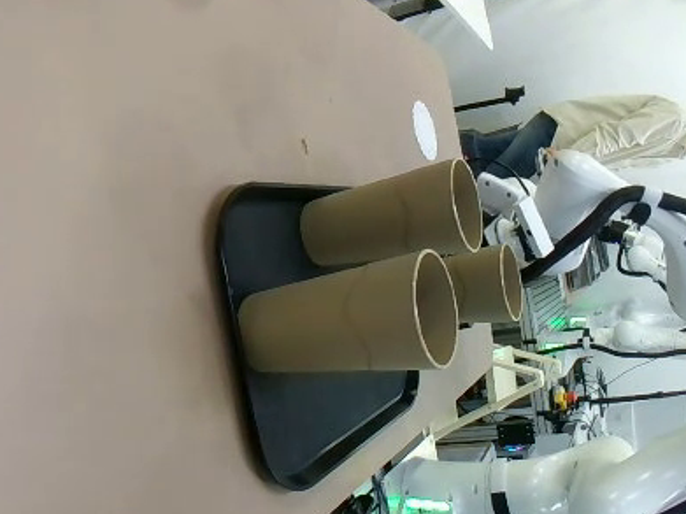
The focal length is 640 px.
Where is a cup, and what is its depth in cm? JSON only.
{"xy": [418, 209], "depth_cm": 51.8}
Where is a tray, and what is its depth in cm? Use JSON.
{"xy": [313, 420], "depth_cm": 57.5}
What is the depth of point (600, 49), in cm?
266.5
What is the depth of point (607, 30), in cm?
262.6
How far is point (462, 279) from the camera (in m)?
0.626
